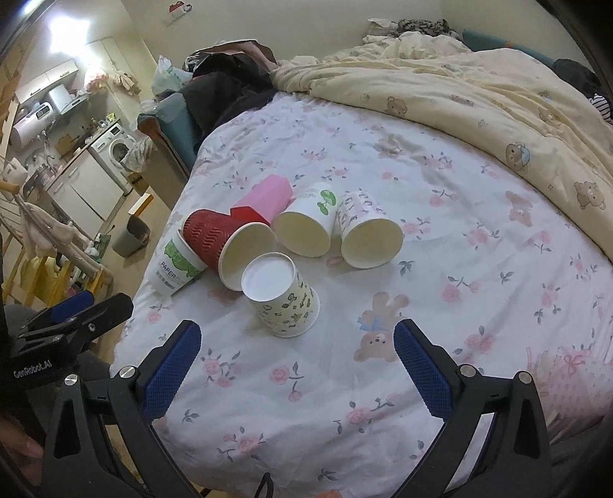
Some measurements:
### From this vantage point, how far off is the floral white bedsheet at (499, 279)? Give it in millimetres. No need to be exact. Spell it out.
one hundred ninety-one millimetres

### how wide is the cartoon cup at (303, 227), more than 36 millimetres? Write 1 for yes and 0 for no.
1

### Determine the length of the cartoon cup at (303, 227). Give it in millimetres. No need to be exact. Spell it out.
ninety-one millimetres

